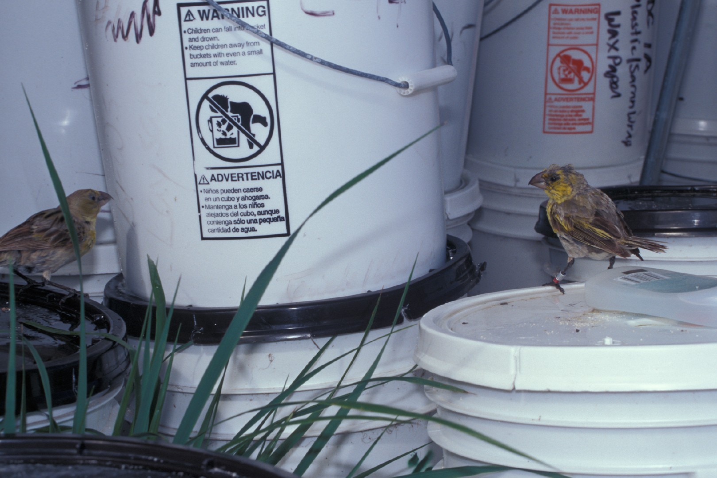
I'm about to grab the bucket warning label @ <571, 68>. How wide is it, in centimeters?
5.9

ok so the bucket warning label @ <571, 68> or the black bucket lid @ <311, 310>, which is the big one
black bucket lid

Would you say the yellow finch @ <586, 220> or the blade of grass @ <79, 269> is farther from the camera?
yellow finch

